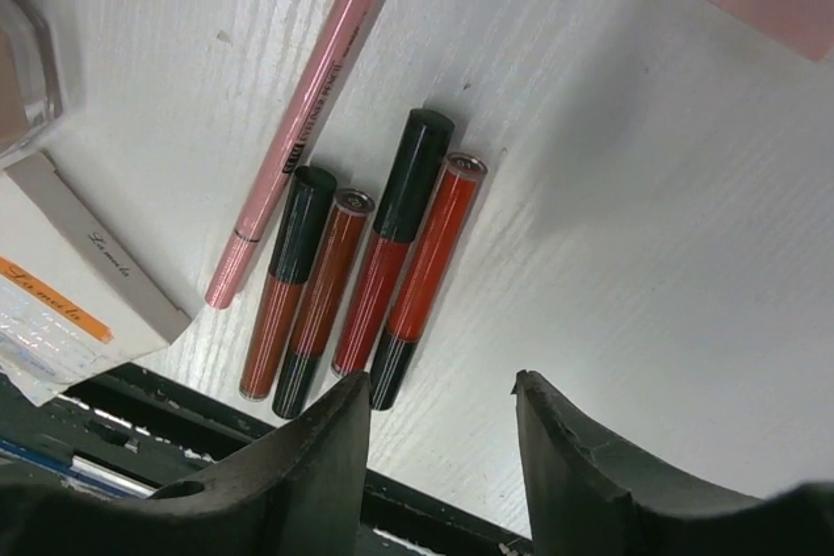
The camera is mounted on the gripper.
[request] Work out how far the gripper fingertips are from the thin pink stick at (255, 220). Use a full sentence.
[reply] The gap from the gripper tips to the thin pink stick at (255, 220) is around 8 cm.
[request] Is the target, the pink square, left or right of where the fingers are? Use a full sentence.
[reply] Compared with the jaws, the pink square is off to the right.
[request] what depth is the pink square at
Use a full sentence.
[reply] The z-distance from the camera to the pink square is 13 cm.
